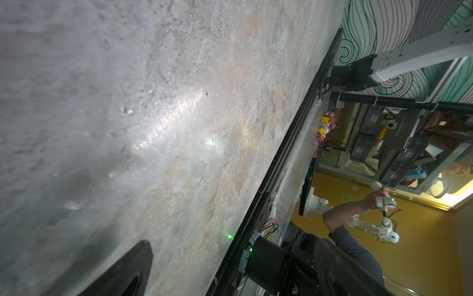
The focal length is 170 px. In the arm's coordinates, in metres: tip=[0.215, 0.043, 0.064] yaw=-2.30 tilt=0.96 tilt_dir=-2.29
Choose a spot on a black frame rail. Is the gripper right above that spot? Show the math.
Black frame rail: pixel (227, 272)
Going straight down, the gripper lands at: (173, 201)
Error right in the image ~ 0.058 m
Error up in the image ~ -0.172 m
Image right, in the arm's axes = (cos(yaw), sin(yaw)) = (cos(-2.30), sin(-2.30)) = (-0.666, -0.746)
Image up, in the arm's axes = (-sin(yaw), cos(yaw)) = (0.746, -0.666)
Move = error right * image right + error up * image up = 0.058 * (-0.666, -0.746) + (-0.172) * (0.746, -0.666) = (-0.167, 0.071) m
Goal = tip + move = (0.215, 0.043) + (-0.167, 0.071) = (0.048, 0.114) m
Distance to move = sqrt((-0.167)**2 + 0.071**2) = 0.181 m
Lined up (within 0.02 m)? 0.181 >= 0.02, so no
